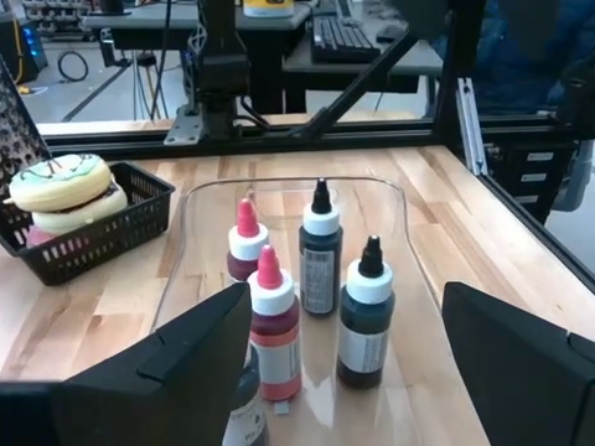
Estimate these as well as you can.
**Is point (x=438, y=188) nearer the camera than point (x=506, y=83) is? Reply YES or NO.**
YES

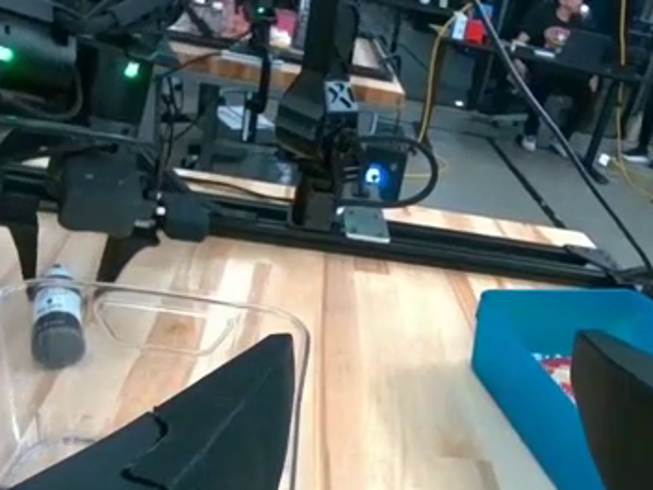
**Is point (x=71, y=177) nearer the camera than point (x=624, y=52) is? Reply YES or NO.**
YES

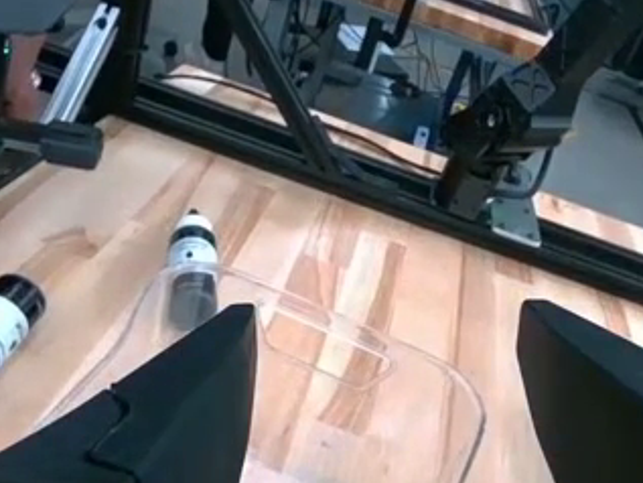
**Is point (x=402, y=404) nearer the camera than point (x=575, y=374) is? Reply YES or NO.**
NO

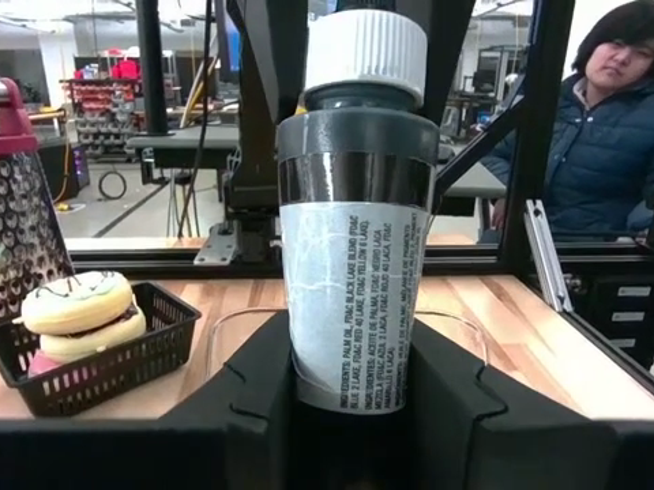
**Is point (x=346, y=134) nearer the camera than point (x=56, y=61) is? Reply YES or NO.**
YES

